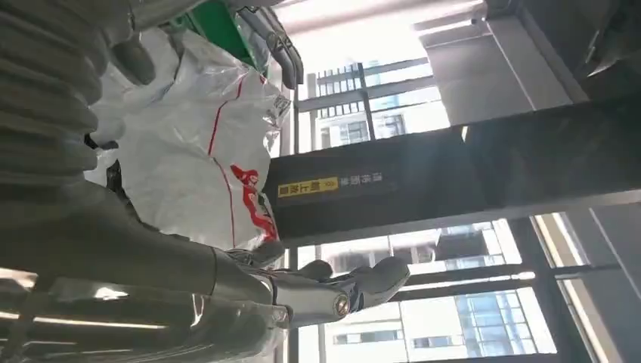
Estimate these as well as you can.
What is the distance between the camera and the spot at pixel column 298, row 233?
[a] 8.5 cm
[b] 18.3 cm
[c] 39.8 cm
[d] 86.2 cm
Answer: c
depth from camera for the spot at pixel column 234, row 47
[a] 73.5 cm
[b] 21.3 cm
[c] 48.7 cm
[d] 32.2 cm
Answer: c
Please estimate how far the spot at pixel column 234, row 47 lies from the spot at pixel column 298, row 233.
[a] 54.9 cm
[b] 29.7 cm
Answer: b
